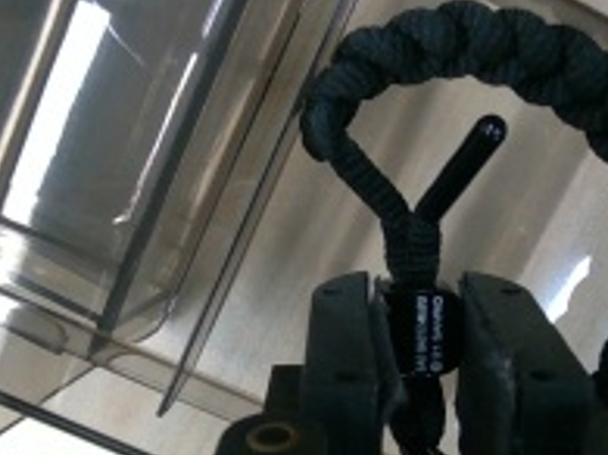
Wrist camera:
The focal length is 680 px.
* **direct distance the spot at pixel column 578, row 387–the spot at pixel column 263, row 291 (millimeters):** 82
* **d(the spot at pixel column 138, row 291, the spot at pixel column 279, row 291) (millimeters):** 31
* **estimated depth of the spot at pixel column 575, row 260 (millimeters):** 132
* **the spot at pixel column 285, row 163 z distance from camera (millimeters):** 140
